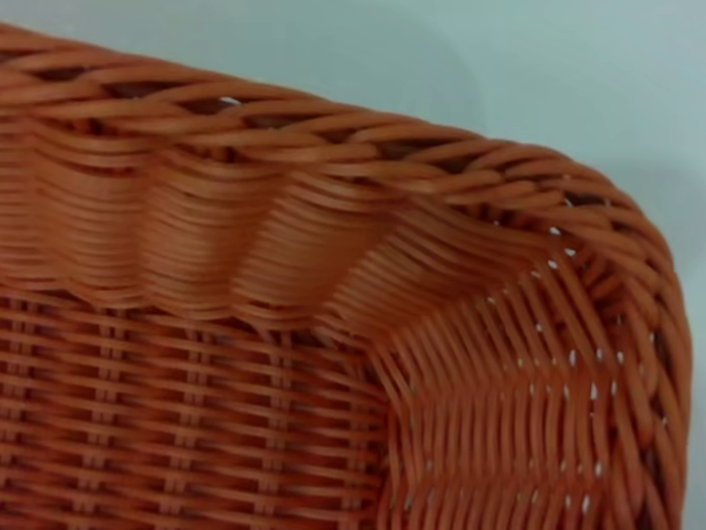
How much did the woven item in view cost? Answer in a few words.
I can't tell from the photo.
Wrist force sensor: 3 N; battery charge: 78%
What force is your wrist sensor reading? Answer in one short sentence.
My wrist force sensor reads 3 N.
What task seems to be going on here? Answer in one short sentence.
I can't tell for sure, but I may be about to pick something from the basket or place something in it.
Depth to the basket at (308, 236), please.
18.4 cm
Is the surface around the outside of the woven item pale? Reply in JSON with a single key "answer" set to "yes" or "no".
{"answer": "yes"}
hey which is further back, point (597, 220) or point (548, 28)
Point (548, 28)
